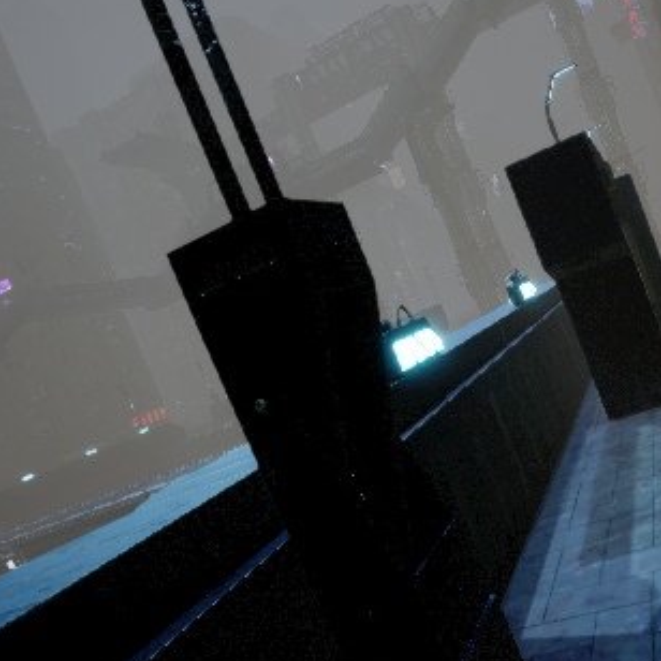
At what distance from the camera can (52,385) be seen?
70543 mm

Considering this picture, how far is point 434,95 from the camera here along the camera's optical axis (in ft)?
185

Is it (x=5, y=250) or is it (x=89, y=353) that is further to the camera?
(x=89, y=353)

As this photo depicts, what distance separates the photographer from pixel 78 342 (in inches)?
2952

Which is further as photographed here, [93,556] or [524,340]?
[524,340]

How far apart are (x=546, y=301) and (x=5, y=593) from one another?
1107cm

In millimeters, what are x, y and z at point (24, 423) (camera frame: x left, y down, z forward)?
(25290, 8260, 64792)

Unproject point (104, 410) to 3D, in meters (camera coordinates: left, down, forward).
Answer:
(21.12, 8.09, 72.18)

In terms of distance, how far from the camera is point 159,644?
2.71 metres

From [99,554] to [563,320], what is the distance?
11.1 m

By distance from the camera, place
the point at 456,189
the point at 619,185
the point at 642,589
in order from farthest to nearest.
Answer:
the point at 456,189 > the point at 619,185 > the point at 642,589

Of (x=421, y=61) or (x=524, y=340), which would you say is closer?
(x=524, y=340)

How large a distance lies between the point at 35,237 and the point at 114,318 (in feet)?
34.7

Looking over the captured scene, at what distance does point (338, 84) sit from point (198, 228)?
24.2m

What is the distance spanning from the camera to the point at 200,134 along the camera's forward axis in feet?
9.53

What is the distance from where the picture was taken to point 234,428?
64.7 meters

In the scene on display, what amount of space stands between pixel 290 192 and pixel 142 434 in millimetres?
24750

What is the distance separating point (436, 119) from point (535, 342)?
183ft

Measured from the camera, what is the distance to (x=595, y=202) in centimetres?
831

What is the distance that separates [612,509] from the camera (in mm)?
6207

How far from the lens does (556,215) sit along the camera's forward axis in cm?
855

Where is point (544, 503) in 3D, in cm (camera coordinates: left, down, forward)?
(-240, 193, 725)

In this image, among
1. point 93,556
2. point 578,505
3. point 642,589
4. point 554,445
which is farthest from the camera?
point 554,445
